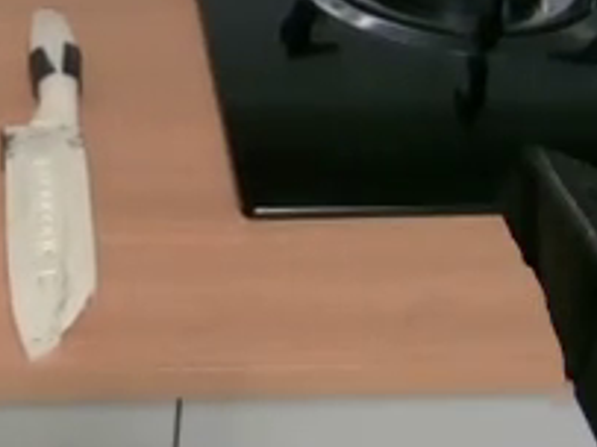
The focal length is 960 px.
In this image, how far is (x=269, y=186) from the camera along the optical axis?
0.51 m

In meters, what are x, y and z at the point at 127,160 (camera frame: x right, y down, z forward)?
(-0.093, -0.034, 0.518)

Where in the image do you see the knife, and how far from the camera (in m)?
(51, 201), 0.465 m

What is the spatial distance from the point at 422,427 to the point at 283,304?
94mm

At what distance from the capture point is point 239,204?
50.4 cm

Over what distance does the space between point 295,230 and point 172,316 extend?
8.6cm

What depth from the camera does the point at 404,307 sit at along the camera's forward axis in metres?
0.47

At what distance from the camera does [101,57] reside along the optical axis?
1.928ft

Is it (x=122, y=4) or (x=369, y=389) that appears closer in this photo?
(x=369, y=389)

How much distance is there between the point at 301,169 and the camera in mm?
529

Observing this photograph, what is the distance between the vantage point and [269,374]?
432 millimetres

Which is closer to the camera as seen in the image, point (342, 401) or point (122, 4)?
point (342, 401)

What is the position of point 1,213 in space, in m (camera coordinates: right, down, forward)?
(-0.150, -0.005, 0.472)

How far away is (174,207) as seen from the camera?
19.50 inches

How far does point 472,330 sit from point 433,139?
13.6 centimetres

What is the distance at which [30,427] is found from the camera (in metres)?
0.43

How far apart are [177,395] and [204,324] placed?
0.117 ft
